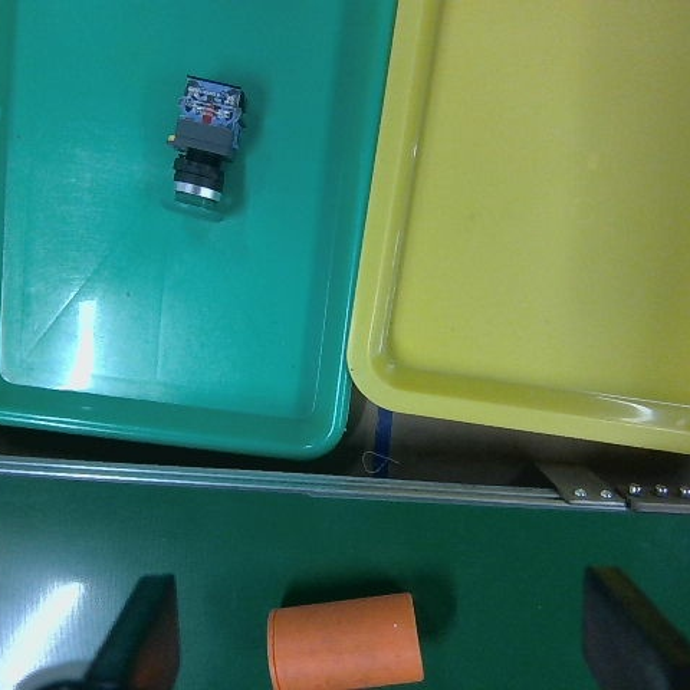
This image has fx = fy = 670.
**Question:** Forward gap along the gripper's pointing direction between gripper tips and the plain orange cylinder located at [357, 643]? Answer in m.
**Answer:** 0.187 metres

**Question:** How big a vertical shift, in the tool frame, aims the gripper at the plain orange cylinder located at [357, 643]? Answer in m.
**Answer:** 0.122 metres down

